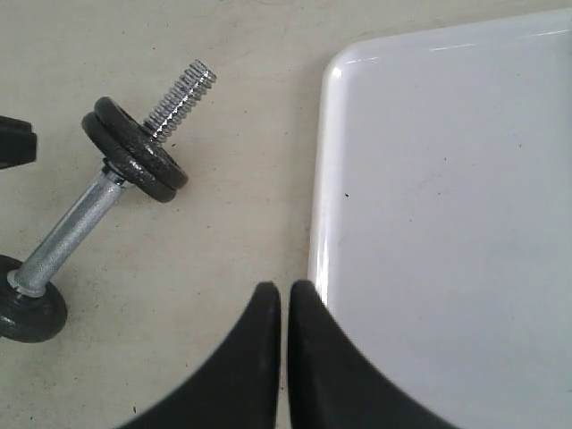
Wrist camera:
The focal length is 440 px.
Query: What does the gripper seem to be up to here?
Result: Possibly handling or assembling exercise weights
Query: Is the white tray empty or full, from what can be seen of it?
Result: It looks empty
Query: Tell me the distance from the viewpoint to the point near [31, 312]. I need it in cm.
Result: The point near [31, 312] sits 35.2 centimeters from the camera.
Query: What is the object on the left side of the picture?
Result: It is a dumbbell with black weight plates on a metal bar.
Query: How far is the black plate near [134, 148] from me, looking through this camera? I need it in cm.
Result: Along the camera's viewing axis, the black plate near [134, 148] is 30.6 centimeters out.
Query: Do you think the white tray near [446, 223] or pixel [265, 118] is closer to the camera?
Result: Comparing how far the white tray near [446, 223] and pixel [265, 118] are from the camera, the nearer is the white tray near [446, 223].
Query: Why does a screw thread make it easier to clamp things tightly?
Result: A thread acts like a ramp wrapped around a rod, turning a small twisting effort into a large pushing force.
